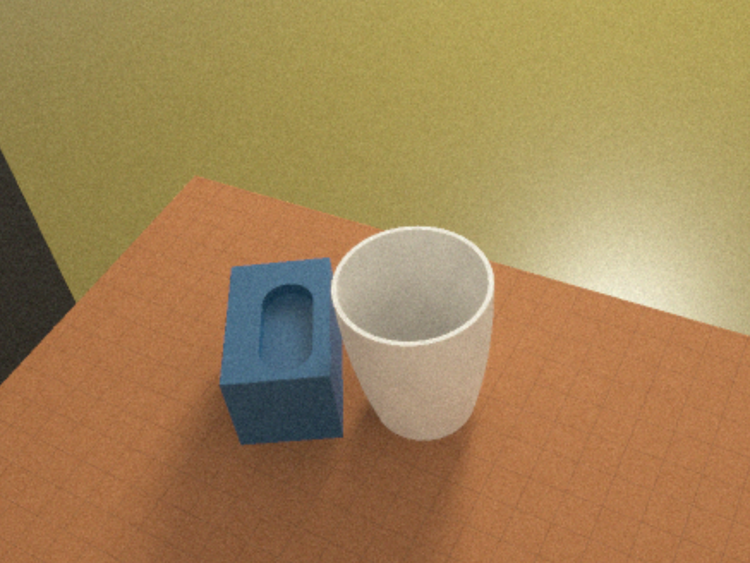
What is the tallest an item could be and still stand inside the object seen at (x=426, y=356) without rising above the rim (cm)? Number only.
11.5

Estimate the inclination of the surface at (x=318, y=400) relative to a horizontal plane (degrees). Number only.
90

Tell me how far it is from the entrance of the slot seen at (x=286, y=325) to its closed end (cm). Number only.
1.0

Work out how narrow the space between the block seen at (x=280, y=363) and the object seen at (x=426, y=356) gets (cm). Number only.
1.0

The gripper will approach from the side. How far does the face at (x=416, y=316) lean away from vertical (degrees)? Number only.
9

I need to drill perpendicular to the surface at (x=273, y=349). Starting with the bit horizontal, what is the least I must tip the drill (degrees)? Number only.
90

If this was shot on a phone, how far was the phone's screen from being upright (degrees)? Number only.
47

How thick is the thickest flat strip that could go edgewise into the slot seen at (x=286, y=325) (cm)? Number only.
3.6

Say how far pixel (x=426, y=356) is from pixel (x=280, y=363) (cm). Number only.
11.6

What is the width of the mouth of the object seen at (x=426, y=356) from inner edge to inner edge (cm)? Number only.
9.3

